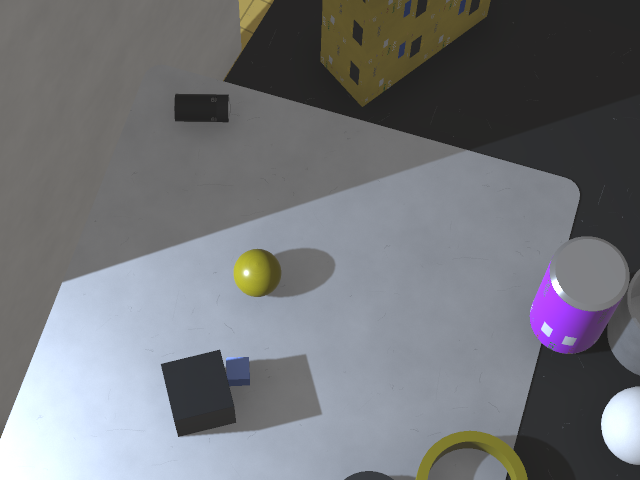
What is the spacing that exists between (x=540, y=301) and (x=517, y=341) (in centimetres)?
6.6

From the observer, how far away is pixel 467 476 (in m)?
1.321

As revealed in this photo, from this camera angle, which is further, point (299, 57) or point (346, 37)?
point (299, 57)

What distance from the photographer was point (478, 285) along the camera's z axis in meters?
1.387

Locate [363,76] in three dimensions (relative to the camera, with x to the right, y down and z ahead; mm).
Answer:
(40, -149, 1400)

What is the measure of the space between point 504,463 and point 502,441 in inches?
0.89

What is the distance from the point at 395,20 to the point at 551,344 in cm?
31.5

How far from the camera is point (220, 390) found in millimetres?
1292

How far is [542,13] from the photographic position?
4.906ft

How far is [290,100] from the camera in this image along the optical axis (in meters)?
1.454

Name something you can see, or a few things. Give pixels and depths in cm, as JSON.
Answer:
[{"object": "battery", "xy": [201, 108], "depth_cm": 142.2}, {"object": "ball", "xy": [257, 272], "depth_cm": 134.3}]

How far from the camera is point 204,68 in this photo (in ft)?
7.148

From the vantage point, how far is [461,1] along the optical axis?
1.414 m

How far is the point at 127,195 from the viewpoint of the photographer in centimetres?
141.4

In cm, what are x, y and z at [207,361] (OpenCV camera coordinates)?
(-9.5, 10.3, 130.2)

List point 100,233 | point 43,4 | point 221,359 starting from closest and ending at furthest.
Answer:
point 221,359
point 100,233
point 43,4

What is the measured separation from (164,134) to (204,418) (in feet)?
0.952

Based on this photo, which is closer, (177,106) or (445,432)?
(445,432)
